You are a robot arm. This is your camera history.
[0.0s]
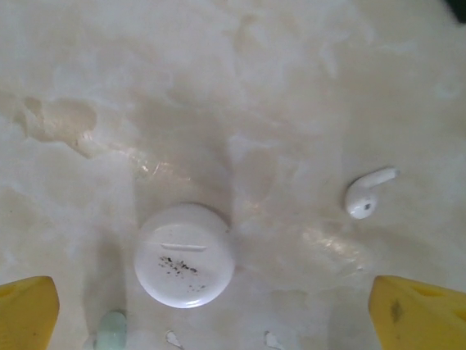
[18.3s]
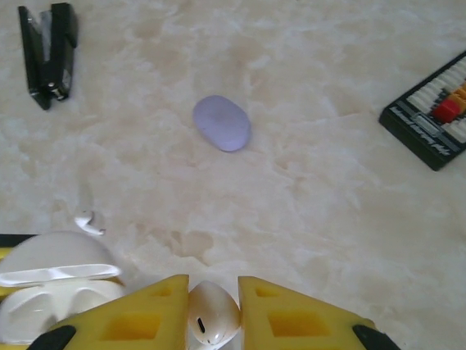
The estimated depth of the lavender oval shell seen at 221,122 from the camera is 29.7 cm.
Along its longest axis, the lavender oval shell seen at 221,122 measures 6.2 cm.
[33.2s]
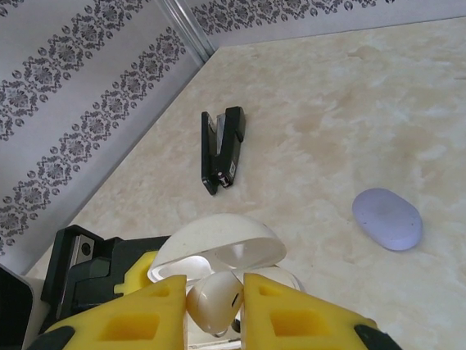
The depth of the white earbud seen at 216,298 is 8.6 cm.
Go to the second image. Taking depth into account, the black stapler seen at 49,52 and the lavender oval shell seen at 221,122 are 24.3 cm apart.
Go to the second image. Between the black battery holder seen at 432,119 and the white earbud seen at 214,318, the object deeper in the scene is the black battery holder.
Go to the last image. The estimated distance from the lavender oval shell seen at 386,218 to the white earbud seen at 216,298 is 23.5 cm.
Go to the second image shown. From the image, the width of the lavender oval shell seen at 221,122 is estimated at 4.3 cm.
